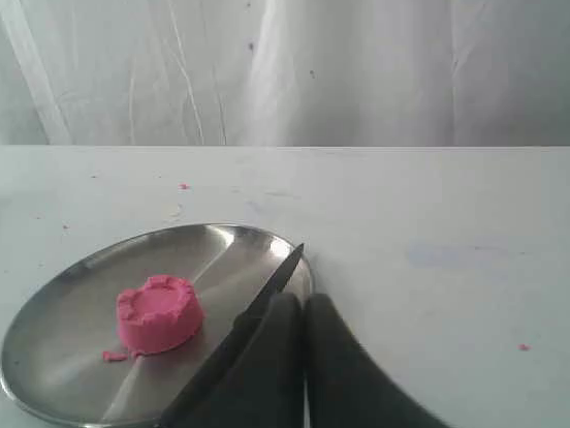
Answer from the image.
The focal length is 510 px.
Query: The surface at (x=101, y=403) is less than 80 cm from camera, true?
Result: yes
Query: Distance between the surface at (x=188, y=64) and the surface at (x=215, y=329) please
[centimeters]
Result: 57.1 cm
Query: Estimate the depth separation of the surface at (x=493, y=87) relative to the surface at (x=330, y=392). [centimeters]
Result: 65.6 cm
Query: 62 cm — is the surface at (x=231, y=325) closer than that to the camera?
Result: yes
